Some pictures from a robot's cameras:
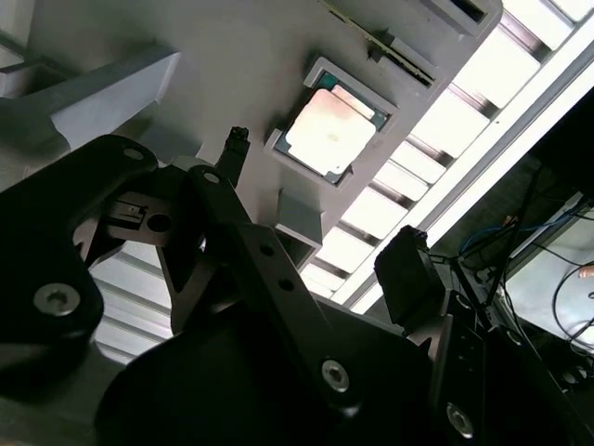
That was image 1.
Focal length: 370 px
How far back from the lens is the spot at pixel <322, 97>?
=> 206 millimeters
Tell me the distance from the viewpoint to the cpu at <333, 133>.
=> 217 millimeters
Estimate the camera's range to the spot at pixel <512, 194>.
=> 1221 millimeters
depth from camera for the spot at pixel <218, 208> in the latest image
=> 96 millimeters
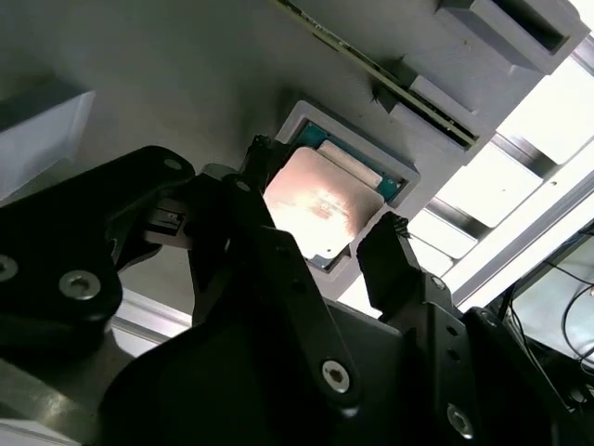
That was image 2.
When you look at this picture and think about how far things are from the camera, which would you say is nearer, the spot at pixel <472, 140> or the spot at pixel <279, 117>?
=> The spot at pixel <472, 140>
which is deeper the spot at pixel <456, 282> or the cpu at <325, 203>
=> The spot at pixel <456, 282>
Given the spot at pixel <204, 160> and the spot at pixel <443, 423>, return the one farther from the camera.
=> The spot at pixel <204, 160>
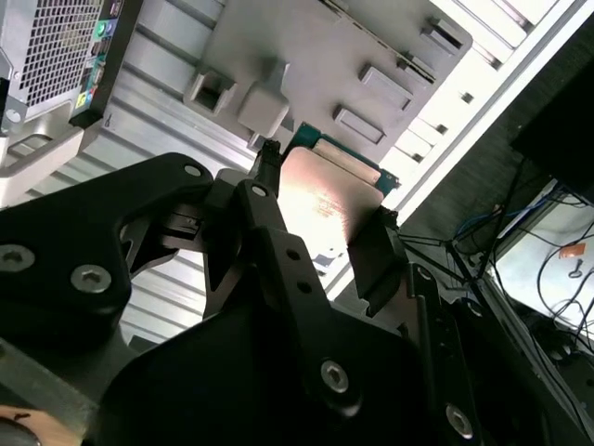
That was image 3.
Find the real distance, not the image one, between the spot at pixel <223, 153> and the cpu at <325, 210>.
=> 298 millimeters
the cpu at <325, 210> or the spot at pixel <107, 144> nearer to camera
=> The cpu at <325, 210>
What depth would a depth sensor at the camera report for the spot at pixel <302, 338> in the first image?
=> 67 millimeters
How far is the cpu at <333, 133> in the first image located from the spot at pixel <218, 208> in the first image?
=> 137 millimeters
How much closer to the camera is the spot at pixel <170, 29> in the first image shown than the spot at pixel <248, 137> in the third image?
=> 202 millimeters
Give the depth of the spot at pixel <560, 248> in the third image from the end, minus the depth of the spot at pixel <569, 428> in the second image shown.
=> 1091 millimeters
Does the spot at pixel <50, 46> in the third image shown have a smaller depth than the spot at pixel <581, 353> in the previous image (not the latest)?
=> Yes
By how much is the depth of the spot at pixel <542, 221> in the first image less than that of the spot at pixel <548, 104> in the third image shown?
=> 186 millimeters
